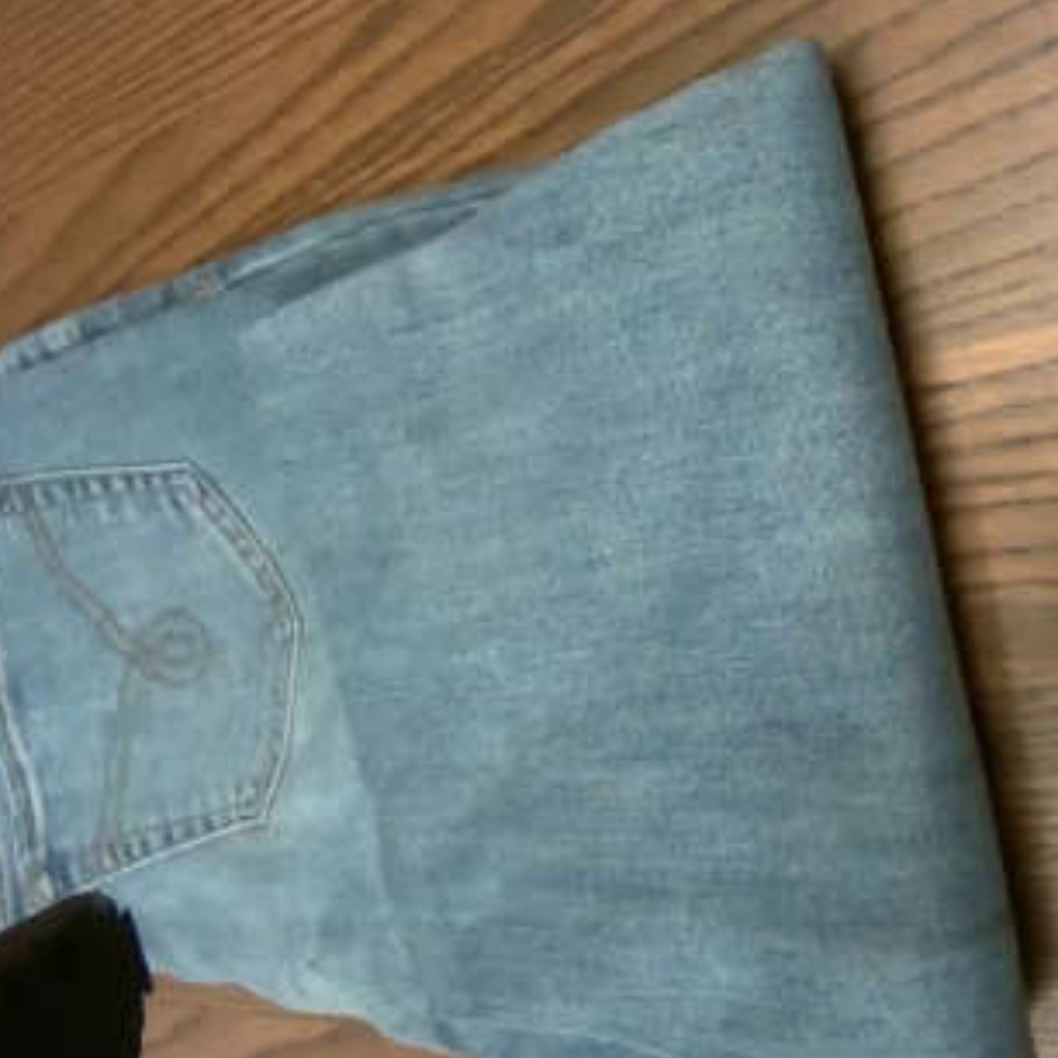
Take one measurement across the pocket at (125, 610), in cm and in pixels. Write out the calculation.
Real span ≈ 12.4 cm
Opposite edges: (88, 471), (188, 846)
Span in pixels = √((188 - 88)² + (846 - 471)²) = 388 px
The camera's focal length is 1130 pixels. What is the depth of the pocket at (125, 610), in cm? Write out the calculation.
Depth = focal length · real span / span in pixels = 1130 · 12.4 / 388 = 36.1 cm
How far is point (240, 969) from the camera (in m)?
0.36
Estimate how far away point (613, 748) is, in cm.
26.2
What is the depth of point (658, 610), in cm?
25.1
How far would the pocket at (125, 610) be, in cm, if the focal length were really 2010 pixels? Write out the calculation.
Depth = focal length · real span / span in pixels = 2010 · 12.4 / 388 = 64.2 cm
